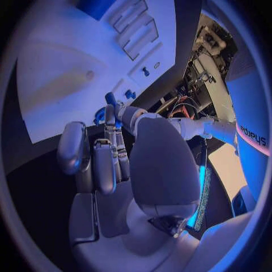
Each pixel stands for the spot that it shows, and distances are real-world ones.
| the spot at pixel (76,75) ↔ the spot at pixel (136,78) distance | 17 centimetres. |
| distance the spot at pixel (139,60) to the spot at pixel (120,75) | 6 centimetres. |
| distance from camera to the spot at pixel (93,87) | 15 centimetres. |
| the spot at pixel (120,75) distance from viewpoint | 17 centimetres. |
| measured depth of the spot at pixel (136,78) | 21 centimetres. |
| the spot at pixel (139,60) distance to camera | 15 centimetres. |
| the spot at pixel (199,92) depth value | 103 centimetres. |
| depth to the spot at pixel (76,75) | 10 centimetres. |
